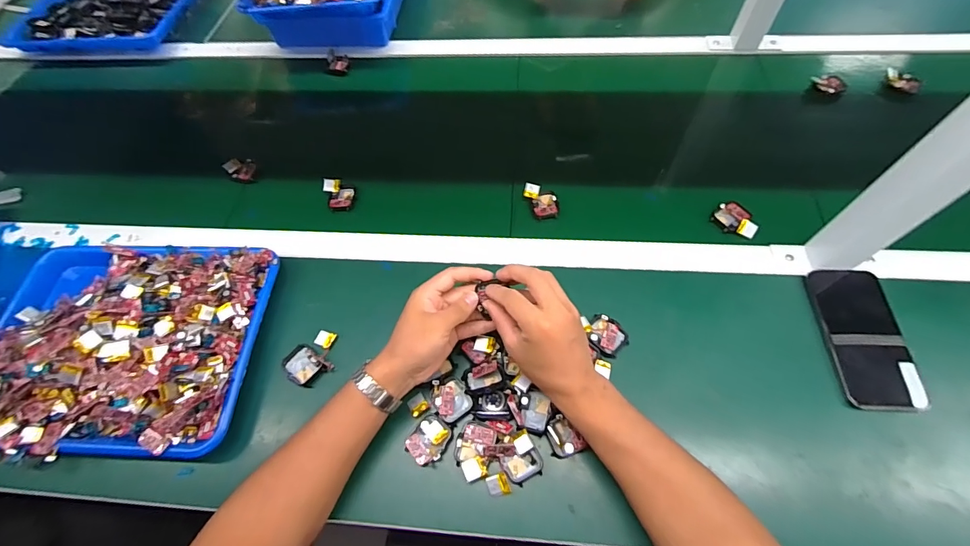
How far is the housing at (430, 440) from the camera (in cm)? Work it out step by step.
Endpoints: (445, 423), (414, 461)
Real span ≈ 5.2 cm
Apparent span = √((445 - 414)² + (461 - 423)²) = 49 px
Focal length ≈ 420 px
Depth = focal length × real span / apparent span = 420 × 5.2 / 49 = 44.6 cm
